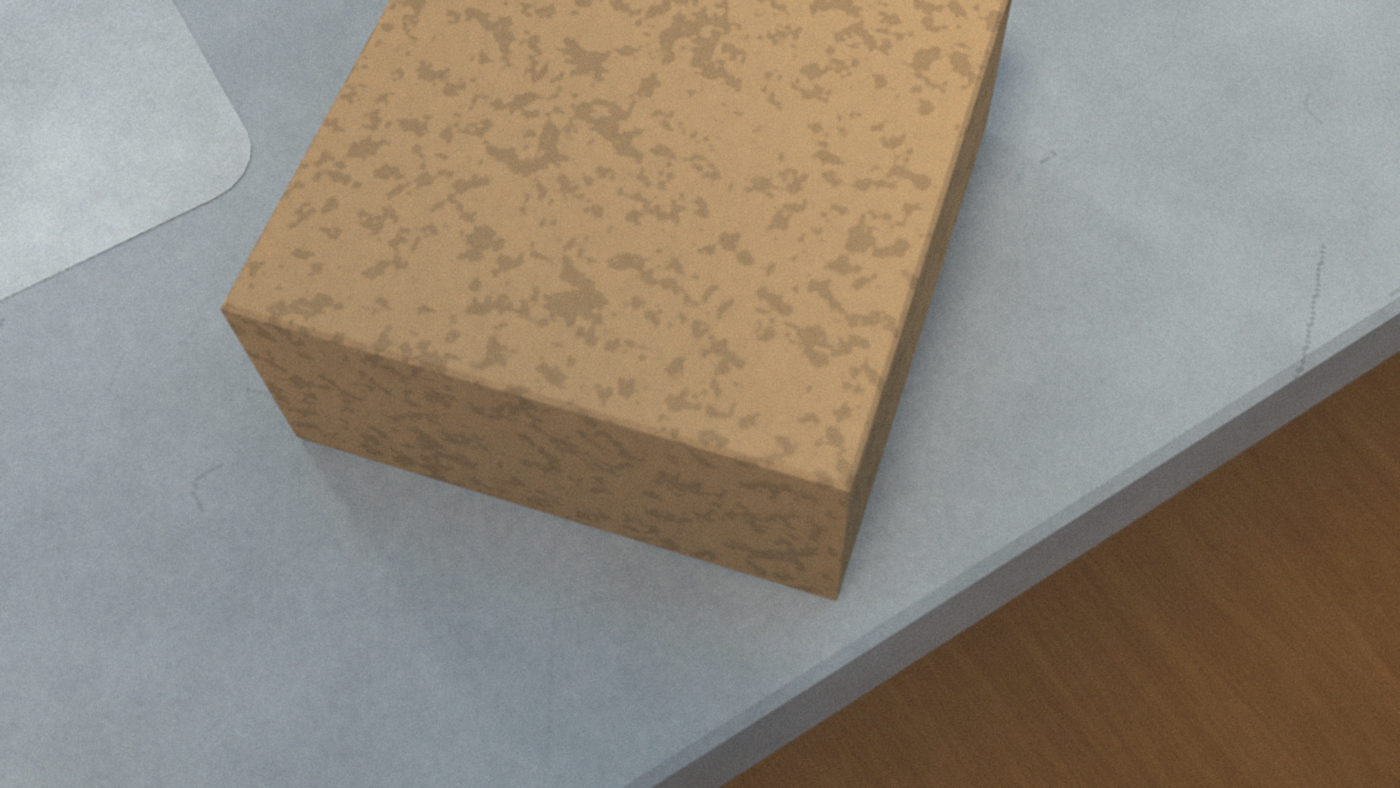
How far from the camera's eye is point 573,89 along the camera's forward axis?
0.805 ft

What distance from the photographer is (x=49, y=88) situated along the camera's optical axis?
1.003 feet

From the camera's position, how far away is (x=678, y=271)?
9.03 inches

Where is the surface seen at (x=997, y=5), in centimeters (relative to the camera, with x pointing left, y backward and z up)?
(-4.7, -25.0, 6.2)

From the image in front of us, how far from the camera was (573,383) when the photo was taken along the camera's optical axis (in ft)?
0.726

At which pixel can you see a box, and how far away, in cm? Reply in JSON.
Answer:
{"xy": [629, 258], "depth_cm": 23.1}

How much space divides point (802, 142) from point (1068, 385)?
0.067 meters

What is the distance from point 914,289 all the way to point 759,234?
0.079 ft

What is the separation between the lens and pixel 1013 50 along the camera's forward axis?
0.302 meters

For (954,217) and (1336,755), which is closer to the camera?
(954,217)

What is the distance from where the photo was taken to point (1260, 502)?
90.6cm

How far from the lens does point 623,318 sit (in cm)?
22.6

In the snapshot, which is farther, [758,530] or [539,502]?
[539,502]

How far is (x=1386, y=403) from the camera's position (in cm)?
93.3

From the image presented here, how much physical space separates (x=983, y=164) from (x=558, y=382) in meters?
0.108

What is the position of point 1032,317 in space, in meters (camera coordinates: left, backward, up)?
(-0.058, -0.275, 0.013)

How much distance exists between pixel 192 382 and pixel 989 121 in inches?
6.00

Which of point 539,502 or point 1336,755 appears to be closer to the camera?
point 539,502
